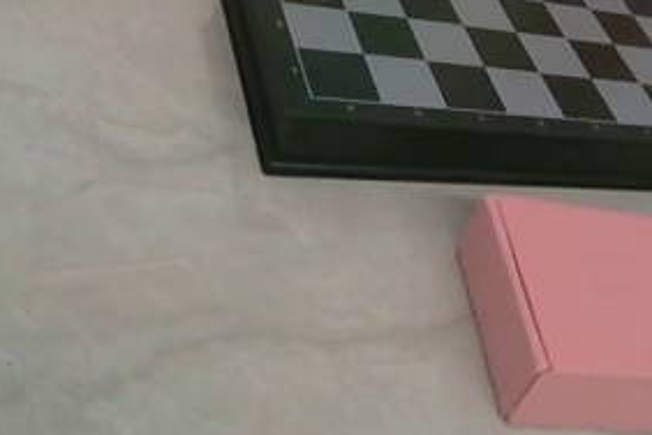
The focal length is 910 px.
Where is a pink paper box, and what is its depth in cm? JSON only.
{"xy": [630, 322], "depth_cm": 42.5}
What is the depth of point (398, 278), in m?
0.453
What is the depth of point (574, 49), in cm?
59.7
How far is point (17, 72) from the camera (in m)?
0.464
